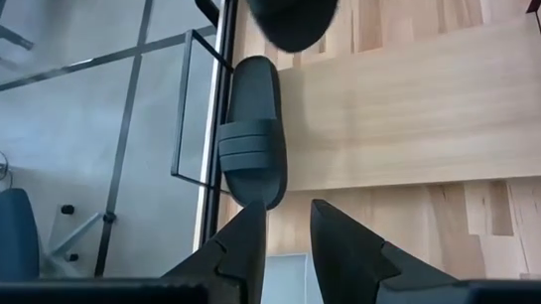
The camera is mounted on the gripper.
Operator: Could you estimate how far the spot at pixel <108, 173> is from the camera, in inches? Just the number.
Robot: 81.4
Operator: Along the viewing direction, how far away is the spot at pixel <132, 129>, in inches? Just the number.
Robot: 81.7
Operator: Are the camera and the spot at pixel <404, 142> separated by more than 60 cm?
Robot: No.
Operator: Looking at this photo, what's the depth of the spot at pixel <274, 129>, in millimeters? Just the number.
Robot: 439
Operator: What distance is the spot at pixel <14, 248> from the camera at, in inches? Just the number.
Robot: 59.8
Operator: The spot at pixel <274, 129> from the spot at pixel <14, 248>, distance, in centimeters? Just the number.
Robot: 173.3
